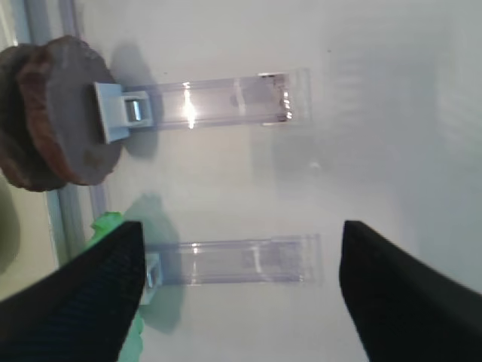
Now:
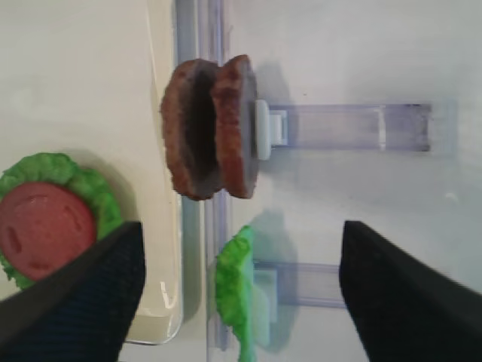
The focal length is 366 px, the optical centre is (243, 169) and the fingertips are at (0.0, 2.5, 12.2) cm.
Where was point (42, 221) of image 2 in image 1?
out of view
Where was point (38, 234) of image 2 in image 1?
out of view
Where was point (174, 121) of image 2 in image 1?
out of view
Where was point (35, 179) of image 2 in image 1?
out of view
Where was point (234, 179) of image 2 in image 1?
[58, 166]
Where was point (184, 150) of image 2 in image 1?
[5, 141]
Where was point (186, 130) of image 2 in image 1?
[3, 120]
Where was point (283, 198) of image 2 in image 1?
[160, 180]
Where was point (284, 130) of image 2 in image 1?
[144, 111]
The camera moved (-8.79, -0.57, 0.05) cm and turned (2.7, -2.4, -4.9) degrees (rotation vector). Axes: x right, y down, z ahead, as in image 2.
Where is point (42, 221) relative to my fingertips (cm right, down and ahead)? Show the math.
Match in image 1: out of view, so can't triangulate
Depth by eye ~ 29.1 cm
Right of the camera ~ -15.7 cm
Down from the camera ~ 4.1 cm
Offset = (right, down, depth) - fingertips = (-15.7, 4.1, 29.1) - (0.0, 2.5, 12.2) = (-15.7, 1.6, 16.9) cm
Between the fingers? no
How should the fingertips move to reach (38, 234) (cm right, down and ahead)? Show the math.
Match in image 1: out of view, so can't triangulate
Depth by eye ~ 29.3 cm
Right of the camera ~ -16.2 cm
Down from the camera ~ 5.1 cm
Offset = (right, down, depth) - fingertips = (-16.2, 5.1, 29.3) - (0.0, 2.5, 12.2) = (-16.2, 2.6, 17.1) cm
Between the fingers? no
